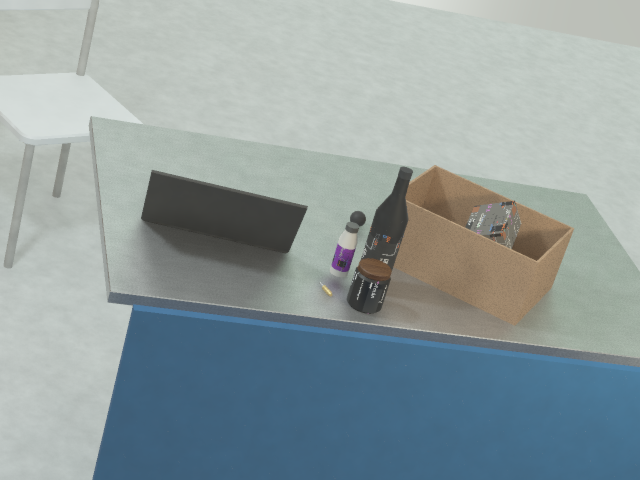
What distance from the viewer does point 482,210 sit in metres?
3.585

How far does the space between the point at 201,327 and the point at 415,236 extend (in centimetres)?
84.9

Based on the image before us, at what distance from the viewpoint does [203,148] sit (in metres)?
3.862

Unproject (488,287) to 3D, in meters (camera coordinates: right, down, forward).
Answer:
(0.387, 0.109, 3.459)

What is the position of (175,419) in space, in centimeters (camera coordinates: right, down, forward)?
(-27.8, 34.6, 289.6)

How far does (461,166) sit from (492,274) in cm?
287.9

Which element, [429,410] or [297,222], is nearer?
[429,410]

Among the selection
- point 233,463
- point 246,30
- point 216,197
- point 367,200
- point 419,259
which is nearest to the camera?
point 233,463

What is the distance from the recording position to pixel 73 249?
15.983 feet

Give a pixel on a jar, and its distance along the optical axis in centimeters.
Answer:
(369,286), 329.2 centimeters

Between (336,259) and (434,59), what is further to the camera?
(434,59)

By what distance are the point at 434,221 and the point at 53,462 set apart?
1215mm

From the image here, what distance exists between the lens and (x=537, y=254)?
12.003 ft

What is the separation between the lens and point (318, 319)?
3.266 metres

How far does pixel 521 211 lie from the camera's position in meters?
3.642

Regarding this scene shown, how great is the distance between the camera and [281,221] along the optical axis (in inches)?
132.02

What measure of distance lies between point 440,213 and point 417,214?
10.69 inches

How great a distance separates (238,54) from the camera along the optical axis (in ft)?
22.156
